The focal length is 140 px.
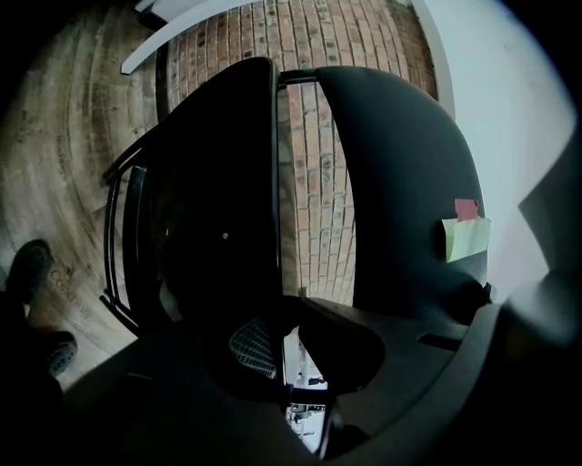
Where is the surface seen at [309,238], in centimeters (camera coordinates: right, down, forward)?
(10.0, 4.1, 72.5)

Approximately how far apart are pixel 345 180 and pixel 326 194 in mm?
105

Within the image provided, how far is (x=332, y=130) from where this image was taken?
47.2cm

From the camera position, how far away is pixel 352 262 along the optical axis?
794mm

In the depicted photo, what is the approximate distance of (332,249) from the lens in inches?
29.73

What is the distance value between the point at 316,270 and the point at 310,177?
557 mm

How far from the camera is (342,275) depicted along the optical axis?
0.852 m

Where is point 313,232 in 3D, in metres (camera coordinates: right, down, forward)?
(0.117, 0.012, 0.706)

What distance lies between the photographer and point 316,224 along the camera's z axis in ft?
2.240

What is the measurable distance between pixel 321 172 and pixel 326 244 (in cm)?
37.7

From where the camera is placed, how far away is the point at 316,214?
657 mm

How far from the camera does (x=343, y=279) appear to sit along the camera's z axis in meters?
0.874

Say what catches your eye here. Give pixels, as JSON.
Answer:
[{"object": "yellow-green sticky note", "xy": [466, 239]}]

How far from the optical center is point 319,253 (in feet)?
2.533

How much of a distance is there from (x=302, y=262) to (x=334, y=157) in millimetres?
586
